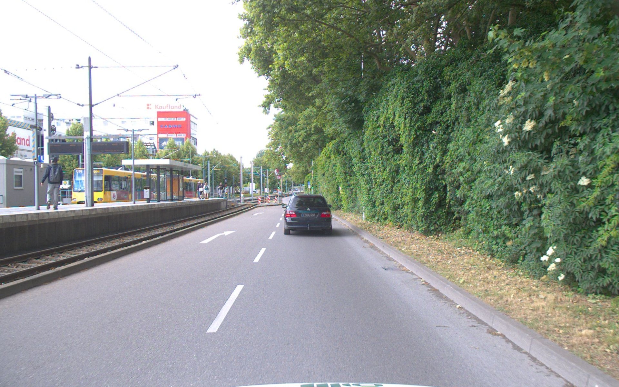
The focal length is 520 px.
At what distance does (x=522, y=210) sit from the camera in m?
8.41

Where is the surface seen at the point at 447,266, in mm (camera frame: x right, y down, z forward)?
(2524, 1371, 9888)

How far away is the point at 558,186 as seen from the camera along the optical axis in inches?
268

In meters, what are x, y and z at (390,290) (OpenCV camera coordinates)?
(1.24, 1.54, 8.45)

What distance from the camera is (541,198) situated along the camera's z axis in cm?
763

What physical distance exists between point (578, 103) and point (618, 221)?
142cm

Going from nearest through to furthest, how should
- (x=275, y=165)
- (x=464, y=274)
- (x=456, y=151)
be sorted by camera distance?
(x=464, y=274)
(x=456, y=151)
(x=275, y=165)

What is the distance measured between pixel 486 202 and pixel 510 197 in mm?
1771

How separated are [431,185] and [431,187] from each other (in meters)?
0.09

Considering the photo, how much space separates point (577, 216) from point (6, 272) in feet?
37.6

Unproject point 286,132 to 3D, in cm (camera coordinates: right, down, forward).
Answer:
(-296, -585, 5502)

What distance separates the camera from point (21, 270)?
473 inches

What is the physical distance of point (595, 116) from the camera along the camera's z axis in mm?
6347

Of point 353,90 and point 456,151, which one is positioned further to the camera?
point 353,90

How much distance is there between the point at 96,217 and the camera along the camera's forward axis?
20.9 meters

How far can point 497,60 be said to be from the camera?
37.5ft

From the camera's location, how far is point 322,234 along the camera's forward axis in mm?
19519

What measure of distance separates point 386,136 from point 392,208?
2436 mm

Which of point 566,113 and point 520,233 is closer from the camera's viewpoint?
point 566,113

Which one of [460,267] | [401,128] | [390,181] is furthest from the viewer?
[390,181]

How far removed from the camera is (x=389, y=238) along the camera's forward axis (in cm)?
1563

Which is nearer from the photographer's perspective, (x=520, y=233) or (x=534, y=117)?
(x=534, y=117)

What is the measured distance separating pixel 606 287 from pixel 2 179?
97.7ft
